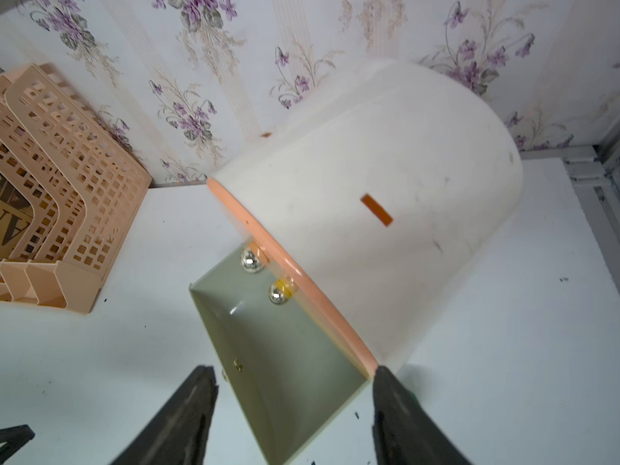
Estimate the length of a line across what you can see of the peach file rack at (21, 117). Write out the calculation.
Real size ≈ 40.6 cm
Opposite edges: (27, 304), (59, 79)
Apparent size = sqrt((59 - 27)^2 + (304 - 79)^2) = 227 px
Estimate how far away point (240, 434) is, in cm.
33.4
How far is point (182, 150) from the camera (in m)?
0.560
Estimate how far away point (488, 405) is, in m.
0.279
